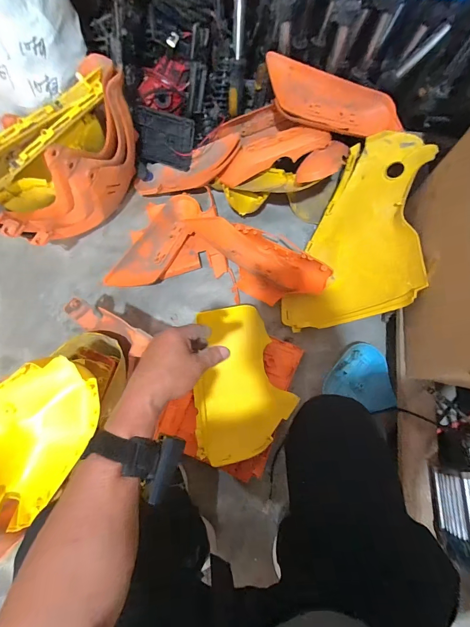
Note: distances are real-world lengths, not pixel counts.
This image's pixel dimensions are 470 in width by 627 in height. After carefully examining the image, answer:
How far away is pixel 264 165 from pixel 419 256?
434 mm

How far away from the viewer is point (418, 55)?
681mm

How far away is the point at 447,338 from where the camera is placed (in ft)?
1.876

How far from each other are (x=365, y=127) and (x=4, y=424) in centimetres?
101.7

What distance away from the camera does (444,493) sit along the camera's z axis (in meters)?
0.582

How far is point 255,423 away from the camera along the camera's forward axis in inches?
27.16

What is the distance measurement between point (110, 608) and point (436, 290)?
66.4 centimetres

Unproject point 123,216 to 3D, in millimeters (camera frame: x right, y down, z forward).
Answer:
(-328, -284, 906)

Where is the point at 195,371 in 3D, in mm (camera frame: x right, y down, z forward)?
(-48, 69, 368)

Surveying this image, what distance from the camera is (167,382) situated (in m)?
0.345

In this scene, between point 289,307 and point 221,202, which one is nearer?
point 289,307

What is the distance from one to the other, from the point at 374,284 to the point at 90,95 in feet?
2.535

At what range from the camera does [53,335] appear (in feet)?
2.691

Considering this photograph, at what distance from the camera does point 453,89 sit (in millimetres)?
848

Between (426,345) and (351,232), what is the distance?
32.2 centimetres

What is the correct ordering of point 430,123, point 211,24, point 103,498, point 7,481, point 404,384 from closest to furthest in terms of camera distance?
point 103,498
point 7,481
point 404,384
point 211,24
point 430,123

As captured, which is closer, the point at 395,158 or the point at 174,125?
the point at 395,158

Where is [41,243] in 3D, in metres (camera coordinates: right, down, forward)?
(-0.458, -0.165, 0.730)

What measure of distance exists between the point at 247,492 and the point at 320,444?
31.3 centimetres

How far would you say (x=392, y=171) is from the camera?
2.404 ft

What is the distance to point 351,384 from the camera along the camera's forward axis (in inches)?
29.69

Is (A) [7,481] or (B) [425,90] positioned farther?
(B) [425,90]

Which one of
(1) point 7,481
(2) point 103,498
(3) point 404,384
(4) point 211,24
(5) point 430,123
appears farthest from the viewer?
(5) point 430,123
